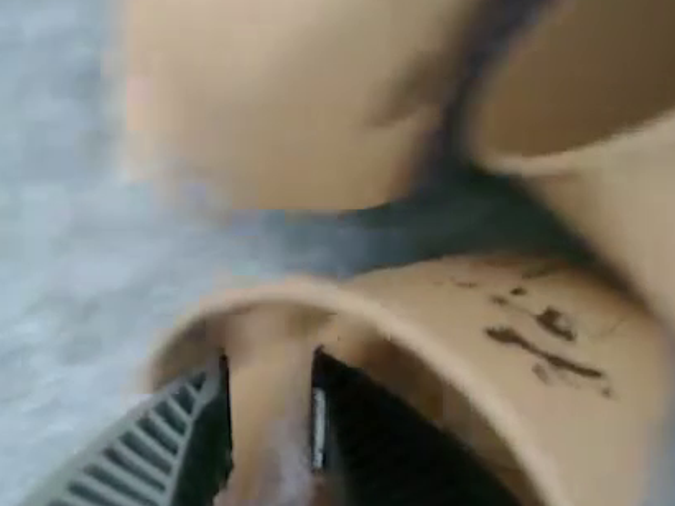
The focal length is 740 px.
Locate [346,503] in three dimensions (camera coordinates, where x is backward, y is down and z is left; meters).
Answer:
(-0.097, 0.033, -0.001)

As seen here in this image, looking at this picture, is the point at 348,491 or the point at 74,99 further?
the point at 74,99

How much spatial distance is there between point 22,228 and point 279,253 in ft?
0.200

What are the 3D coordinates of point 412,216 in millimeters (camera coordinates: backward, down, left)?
(-173, -8, -17)

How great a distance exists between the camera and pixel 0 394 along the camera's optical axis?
0.623 feet

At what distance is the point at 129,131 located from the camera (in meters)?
0.165

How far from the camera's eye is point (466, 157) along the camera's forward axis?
169 millimetres

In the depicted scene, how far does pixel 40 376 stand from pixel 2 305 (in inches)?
0.82

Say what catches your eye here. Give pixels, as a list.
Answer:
- paper cup (509, 360)

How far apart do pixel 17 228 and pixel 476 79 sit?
11.1 centimetres

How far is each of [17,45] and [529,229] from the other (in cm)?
12.0

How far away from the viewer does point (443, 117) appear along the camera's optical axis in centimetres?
16.5

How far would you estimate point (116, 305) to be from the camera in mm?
181

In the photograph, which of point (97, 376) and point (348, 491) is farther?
point (97, 376)

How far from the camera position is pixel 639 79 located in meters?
0.158

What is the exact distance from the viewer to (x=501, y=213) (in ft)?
0.564

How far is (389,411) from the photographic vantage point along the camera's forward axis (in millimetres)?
115
